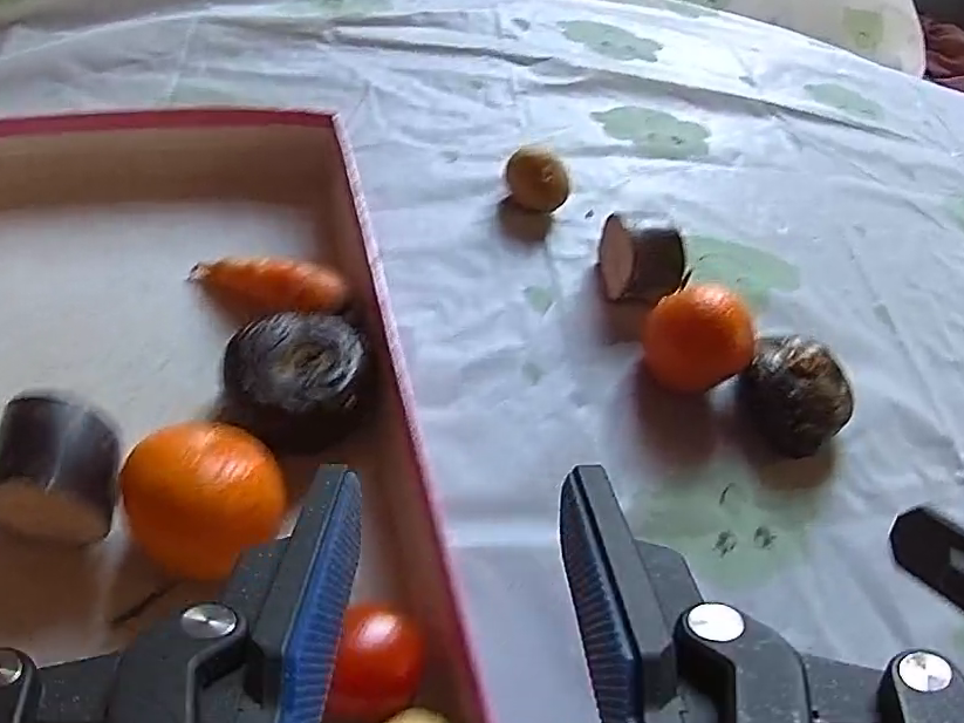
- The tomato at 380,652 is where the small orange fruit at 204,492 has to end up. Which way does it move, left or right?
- right
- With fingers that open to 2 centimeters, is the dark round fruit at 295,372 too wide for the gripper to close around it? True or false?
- true
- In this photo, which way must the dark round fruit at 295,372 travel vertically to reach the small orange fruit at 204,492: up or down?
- down
